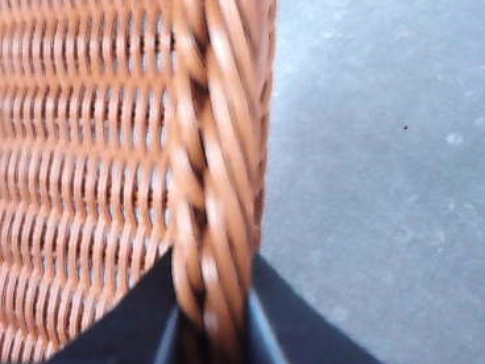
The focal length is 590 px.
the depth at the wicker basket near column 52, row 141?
Around 7.7 in
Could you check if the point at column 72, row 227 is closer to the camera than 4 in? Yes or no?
No
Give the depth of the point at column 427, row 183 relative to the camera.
Around 19.6 in
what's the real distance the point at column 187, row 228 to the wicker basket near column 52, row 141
Around 4.6 in
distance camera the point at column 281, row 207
Around 19.5 in
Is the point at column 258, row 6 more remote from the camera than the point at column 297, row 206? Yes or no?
No
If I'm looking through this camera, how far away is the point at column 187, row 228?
Around 3.7 in
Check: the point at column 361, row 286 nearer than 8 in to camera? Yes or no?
No
